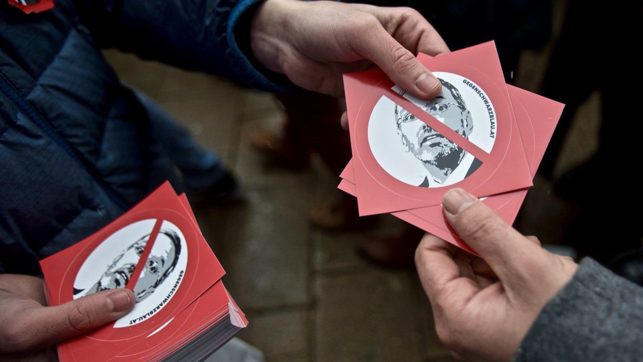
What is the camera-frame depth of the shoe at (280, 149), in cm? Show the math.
Edge pixels: (250, 140), (310, 157)
True size across the view ≈ 6.2 cm
Size in pixels = √((310 − 250)² + (157 − 140)²) = 62 px
Focal length ≈ 1020 px
Depth = focal length × true size ÷ size in pixels = 1020 × 6.2 ÷ 62 = 102.0 cm
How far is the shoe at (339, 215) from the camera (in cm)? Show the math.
Edge pixels: (309, 218), (378, 215)
True size across the view ≈ 6.0 cm
Size in pixels = √((378 − 309)² + (218 − 215)²) = 69 px
Depth = focal length × true size ÷ size in pixels = 1020 × 6.0 ÷ 69 = 88.7 cm
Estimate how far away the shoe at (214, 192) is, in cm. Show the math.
Edge pixels: (191, 205), (237, 179)
True size across the view ≈ 4.9 cm
Size in pixels = √((237 − 191)² + (205 − 179)²) = 53 px
Depth = focal length × true size ÷ size in pixels = 1020 × 4.9 ÷ 53 = 94.3 cm
